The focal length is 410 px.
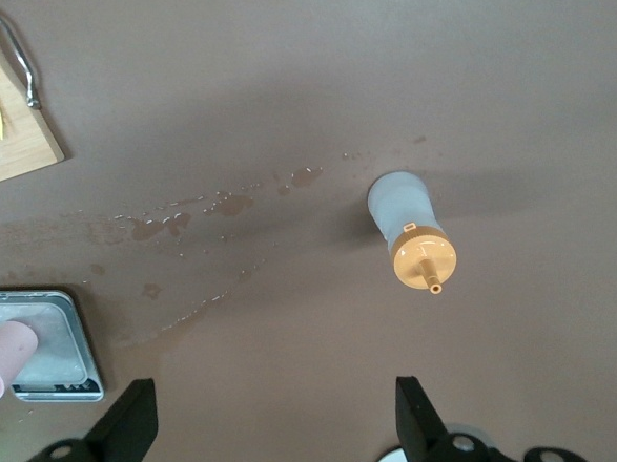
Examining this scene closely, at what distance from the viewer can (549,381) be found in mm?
598

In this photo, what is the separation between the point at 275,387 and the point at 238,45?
0.485m

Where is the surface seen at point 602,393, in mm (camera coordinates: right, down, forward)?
(439, 242, 603)

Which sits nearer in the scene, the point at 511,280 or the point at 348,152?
the point at 348,152

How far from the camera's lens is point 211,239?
1.726ft

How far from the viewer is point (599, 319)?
55.0 cm

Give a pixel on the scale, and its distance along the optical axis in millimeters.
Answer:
[40,352], 567 millimeters

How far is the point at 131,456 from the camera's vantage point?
0.126m

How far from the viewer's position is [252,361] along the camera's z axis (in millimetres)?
609

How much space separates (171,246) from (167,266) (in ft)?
0.104

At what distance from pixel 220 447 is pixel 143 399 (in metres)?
0.650

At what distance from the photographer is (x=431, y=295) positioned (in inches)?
21.48

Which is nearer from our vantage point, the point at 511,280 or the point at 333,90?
the point at 333,90

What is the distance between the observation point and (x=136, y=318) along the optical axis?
585 millimetres

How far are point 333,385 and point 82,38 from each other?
560mm

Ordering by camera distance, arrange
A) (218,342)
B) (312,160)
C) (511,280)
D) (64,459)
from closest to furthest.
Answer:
(64,459), (312,160), (511,280), (218,342)

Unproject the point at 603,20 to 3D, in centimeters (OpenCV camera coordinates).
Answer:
(29.2, -20.9, 40.5)

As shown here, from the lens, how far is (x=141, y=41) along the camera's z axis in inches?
16.98
